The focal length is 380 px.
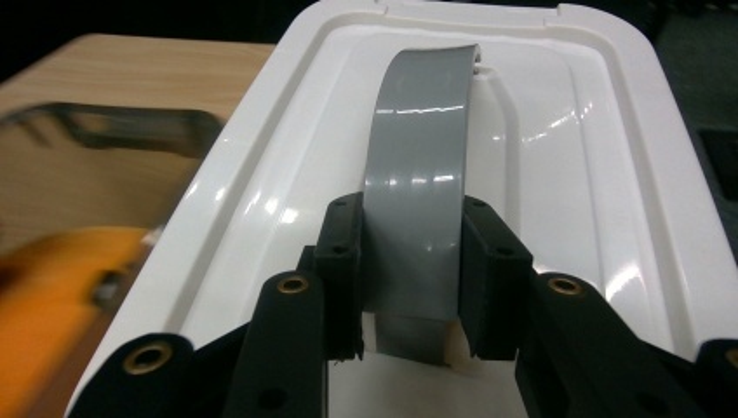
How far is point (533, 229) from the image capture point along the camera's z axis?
0.150m

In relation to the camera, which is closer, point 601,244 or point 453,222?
point 453,222

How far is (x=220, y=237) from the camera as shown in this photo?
15.1 centimetres

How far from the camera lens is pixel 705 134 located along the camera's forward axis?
1.178 meters

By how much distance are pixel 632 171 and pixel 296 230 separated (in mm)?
146

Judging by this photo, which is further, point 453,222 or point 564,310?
point 453,222

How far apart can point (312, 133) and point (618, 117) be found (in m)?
0.151

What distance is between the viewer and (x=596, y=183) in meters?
0.163

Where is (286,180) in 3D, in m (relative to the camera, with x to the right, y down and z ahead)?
(-0.037, -0.013, 0.173)

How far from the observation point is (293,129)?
19.2 cm

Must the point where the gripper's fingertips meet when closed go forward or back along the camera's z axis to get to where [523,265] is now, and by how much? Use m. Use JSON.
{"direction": "back", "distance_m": 0.039}

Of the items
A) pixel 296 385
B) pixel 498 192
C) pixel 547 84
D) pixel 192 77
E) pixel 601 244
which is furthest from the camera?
pixel 192 77

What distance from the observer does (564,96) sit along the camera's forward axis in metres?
0.197

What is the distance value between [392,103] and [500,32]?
154 millimetres

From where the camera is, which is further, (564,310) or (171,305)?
(171,305)

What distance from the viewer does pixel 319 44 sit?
23.4cm

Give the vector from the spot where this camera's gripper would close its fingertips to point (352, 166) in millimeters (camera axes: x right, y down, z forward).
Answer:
(-16, -26, 64)

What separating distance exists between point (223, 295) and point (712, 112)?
5.475ft

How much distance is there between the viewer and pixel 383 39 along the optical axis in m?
0.237

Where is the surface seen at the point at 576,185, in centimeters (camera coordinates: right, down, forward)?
(9.1, -1.0, 16.5)

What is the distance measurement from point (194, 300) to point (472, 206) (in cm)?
9.7

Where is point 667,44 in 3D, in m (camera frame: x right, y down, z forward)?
(1.222, -0.671, 1.535)

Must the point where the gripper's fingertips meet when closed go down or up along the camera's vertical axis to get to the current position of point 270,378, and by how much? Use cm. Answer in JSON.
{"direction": "down", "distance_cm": 1.6}

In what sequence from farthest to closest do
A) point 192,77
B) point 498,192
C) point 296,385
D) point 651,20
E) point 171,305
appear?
point 651,20 → point 192,77 → point 498,192 → point 171,305 → point 296,385

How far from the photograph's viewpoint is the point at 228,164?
171 millimetres

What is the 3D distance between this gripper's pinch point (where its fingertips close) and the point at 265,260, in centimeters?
5.9

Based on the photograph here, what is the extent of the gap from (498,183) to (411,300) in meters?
0.094
